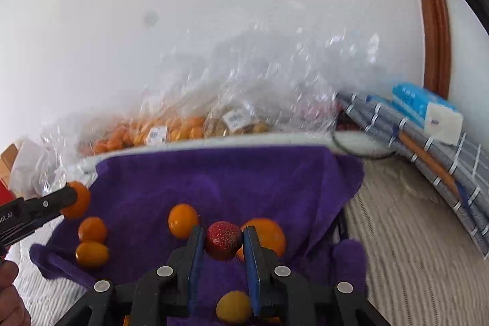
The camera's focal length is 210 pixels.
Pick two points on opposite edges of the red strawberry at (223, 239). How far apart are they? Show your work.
Actual size ≈ 2.3 cm
Opposite edges: (222, 261), (224, 221)
Size in the image = √((224 − 222)² + (261 − 221)²) = 40 px
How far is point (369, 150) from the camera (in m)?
0.23
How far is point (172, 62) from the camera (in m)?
0.36
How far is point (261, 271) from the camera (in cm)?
7.8
